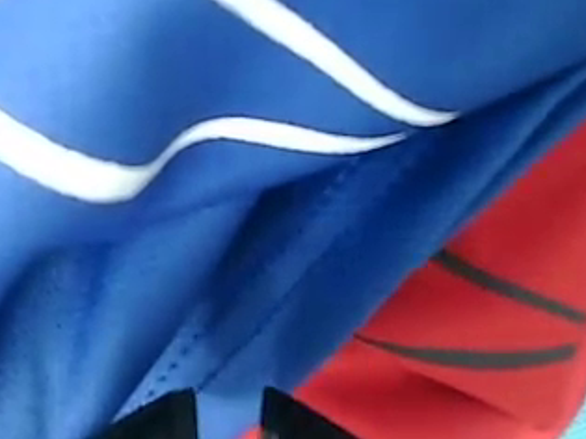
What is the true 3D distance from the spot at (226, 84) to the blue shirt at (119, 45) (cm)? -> 1.9 centimetres
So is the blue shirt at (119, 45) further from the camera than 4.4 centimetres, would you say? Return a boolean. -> true
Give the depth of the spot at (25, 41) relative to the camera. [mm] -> 64 millimetres
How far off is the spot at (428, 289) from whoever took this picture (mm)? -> 125 millimetres
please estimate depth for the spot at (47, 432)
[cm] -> 10.8 centimetres
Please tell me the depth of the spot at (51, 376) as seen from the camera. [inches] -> 4.3 inches
